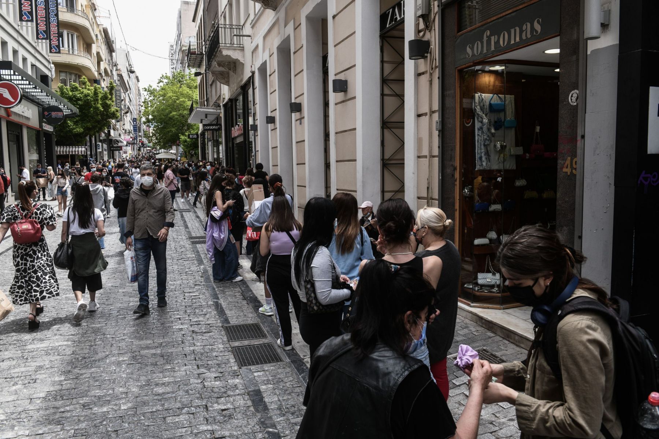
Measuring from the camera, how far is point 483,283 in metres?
7.12

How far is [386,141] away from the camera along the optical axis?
9.98m

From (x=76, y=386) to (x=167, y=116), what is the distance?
6298 cm

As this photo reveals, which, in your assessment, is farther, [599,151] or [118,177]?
[118,177]

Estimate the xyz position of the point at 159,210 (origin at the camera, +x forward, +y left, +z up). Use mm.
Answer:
(7375, 2317, 117)

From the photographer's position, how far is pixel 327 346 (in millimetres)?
1894

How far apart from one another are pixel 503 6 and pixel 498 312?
12.0 ft

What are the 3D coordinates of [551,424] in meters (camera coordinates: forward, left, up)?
(1.89, -0.78, -0.72)

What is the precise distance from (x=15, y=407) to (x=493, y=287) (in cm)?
541

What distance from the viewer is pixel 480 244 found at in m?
7.40

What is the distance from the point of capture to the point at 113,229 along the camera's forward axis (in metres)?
15.9

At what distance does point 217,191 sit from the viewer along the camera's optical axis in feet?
30.2

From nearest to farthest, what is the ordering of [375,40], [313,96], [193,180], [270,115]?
[375,40] < [313,96] < [270,115] < [193,180]

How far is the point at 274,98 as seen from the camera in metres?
17.2

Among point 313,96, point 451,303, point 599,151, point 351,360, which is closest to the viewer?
point 351,360

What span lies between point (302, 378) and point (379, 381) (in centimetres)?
357

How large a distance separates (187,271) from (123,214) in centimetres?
299

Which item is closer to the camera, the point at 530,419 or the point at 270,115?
the point at 530,419

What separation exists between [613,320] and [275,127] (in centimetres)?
1615

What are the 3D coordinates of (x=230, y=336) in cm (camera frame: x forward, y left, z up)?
(634, 117, -138)

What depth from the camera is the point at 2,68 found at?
66.2ft

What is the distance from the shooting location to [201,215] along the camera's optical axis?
20203mm

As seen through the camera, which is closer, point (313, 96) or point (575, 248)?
point (575, 248)
